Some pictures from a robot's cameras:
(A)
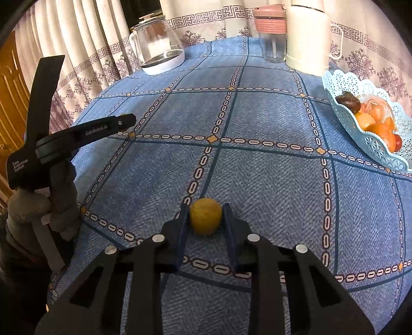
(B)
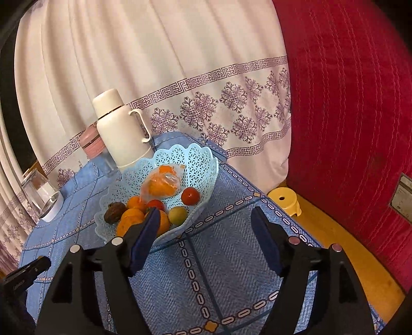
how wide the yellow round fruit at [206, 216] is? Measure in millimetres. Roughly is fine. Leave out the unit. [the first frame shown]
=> 23
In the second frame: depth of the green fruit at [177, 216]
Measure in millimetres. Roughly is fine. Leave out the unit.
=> 199
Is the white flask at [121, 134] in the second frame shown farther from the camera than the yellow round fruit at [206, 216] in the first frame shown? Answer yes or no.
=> Yes
